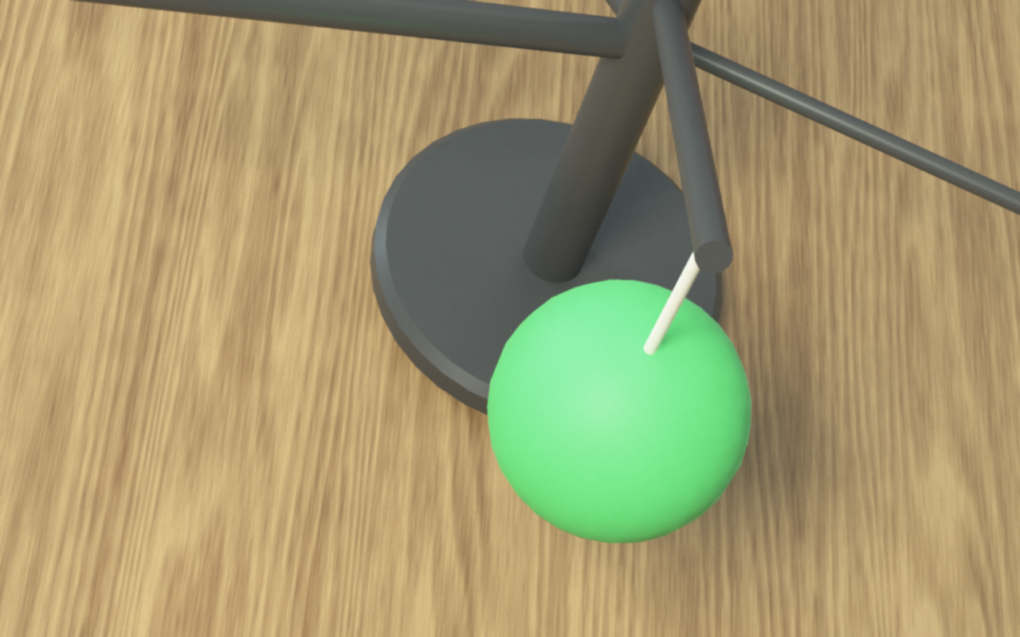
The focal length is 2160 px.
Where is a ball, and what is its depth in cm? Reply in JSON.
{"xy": [618, 413], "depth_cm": 48.2}
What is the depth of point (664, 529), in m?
0.502
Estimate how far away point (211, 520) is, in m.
0.600
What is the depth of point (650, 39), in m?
0.554
